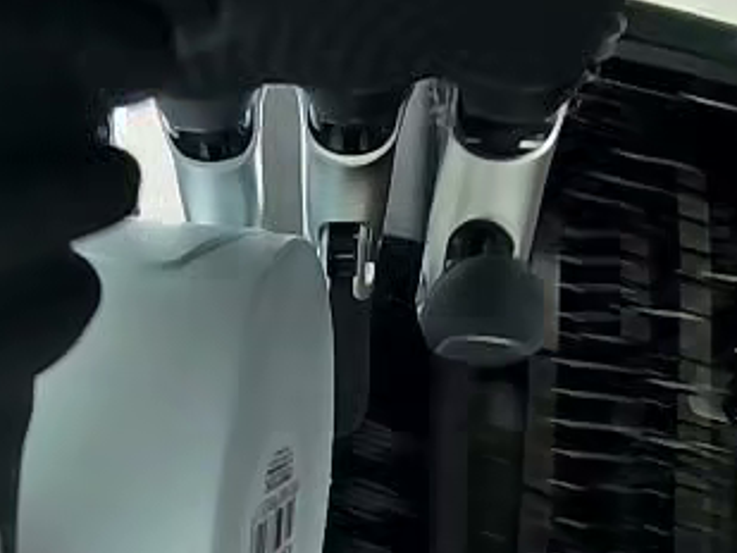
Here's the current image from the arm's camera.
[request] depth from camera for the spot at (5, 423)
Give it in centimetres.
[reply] 5.7 cm
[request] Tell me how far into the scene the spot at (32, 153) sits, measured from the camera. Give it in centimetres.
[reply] 5.1 cm
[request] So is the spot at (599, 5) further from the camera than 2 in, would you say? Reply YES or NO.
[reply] YES
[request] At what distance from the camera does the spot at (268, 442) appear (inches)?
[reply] 4.2 in
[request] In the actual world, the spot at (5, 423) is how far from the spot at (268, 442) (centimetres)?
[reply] 5.2 cm
